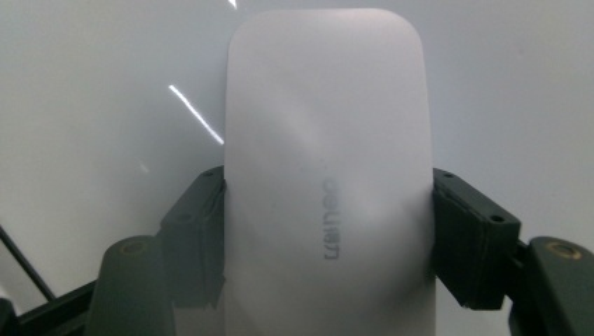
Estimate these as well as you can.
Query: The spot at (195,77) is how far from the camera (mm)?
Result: 119 mm
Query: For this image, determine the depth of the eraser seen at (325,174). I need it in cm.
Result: 8.5 cm
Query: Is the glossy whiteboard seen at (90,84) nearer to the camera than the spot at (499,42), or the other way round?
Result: the glossy whiteboard seen at (90,84)
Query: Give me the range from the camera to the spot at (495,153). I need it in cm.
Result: 15.9 cm
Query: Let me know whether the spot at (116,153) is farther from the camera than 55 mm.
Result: yes
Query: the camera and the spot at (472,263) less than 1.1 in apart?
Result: no
